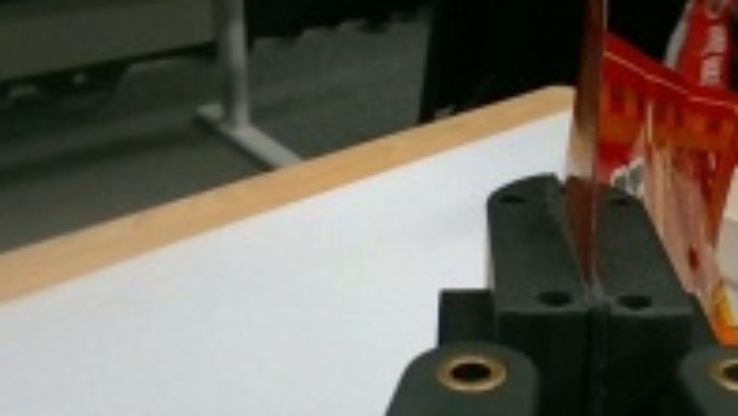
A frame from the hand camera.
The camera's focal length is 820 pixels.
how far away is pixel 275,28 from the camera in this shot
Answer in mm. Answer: About 2704 millimetres from the camera.
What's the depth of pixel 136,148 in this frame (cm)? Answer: It's about 206.5 centimetres away.
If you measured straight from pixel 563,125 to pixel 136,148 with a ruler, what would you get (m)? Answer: Close to 1.524 metres.
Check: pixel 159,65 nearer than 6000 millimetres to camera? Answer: yes
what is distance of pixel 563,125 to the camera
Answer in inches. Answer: I'd estimate 28.3 inches.
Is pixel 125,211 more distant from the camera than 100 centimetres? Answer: yes
